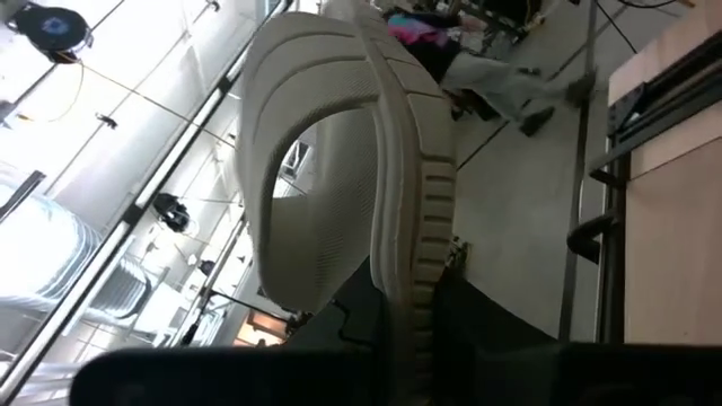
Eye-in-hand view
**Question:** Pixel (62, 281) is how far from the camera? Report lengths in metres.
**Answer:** 2.282 metres

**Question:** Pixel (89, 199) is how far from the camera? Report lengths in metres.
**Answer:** 2.948 metres

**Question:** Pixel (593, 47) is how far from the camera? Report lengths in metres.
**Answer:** 2.430 metres

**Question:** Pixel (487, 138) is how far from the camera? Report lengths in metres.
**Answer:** 3.644 metres

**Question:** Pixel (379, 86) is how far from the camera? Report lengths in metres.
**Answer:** 0.092 metres

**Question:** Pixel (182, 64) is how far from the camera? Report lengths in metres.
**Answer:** 3.461 metres

